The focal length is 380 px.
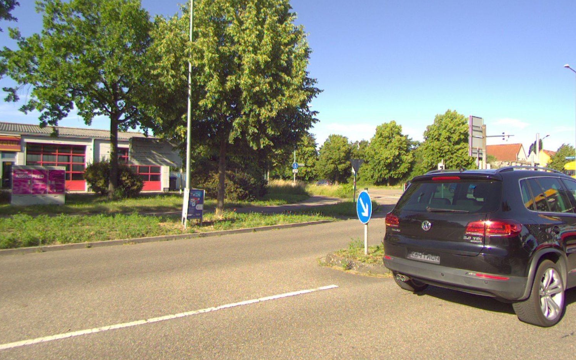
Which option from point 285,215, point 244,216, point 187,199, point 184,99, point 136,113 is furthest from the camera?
point 136,113

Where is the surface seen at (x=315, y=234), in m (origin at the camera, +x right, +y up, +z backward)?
(0.78, -1.50, -11.02)

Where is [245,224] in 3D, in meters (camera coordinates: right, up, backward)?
(-1.43, -1.39, -12.35)

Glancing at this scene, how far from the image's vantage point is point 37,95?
47.2ft

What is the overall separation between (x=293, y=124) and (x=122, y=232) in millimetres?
6794

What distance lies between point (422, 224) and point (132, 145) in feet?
65.8

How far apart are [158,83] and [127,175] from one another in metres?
9.51

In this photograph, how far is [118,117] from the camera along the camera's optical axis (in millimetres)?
18702

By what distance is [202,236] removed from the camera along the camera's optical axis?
10.3m

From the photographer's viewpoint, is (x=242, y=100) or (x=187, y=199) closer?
(x=187, y=199)

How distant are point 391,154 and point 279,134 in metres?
58.4

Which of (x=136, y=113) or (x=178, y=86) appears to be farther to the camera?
(x=136, y=113)

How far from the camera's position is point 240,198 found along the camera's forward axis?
21452mm

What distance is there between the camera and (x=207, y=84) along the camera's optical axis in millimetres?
11667

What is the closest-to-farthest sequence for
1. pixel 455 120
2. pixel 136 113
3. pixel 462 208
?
pixel 462 208 → pixel 136 113 → pixel 455 120

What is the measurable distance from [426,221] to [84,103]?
15740 millimetres

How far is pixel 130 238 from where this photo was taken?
9.52 metres

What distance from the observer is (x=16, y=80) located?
1581cm

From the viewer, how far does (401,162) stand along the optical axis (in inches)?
2746

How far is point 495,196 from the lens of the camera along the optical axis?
4.14 m

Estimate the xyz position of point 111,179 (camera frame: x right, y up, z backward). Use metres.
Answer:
(-9.02, 0.04, -18.66)

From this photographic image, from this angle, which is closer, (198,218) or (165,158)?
(198,218)

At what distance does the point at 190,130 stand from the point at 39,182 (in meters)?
7.87
